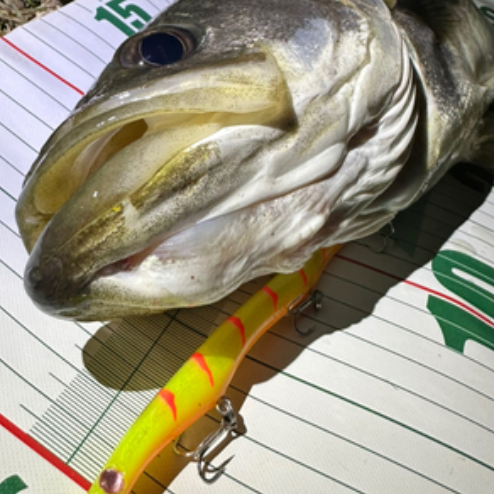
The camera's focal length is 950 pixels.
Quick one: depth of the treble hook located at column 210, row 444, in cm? Around 25.8 cm.
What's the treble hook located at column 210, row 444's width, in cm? Around 1.6 cm.
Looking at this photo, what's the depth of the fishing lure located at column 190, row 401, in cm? Around 24.8 cm.
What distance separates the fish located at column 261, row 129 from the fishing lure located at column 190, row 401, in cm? Around 7.6 cm.
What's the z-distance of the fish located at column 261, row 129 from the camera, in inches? Around 9.1 in.
